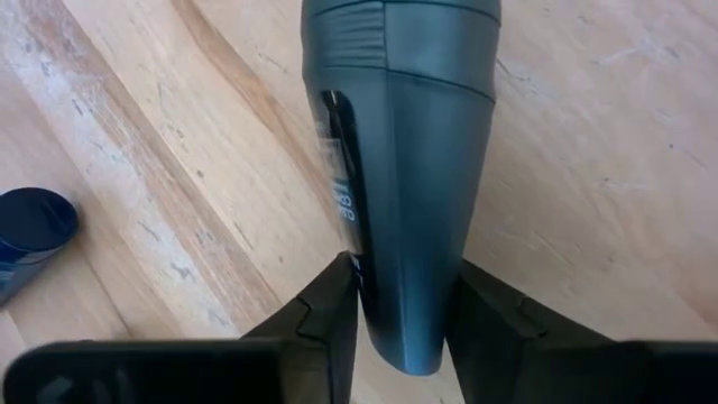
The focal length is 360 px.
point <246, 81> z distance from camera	109 millimeters
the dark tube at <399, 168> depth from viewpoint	72 millimeters
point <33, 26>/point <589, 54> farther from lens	point <33, 26>
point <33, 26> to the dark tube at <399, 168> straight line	150 millimeters
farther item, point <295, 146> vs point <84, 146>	point <84, 146>
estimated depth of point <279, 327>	62 millimeters
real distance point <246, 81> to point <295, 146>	26 millimeters
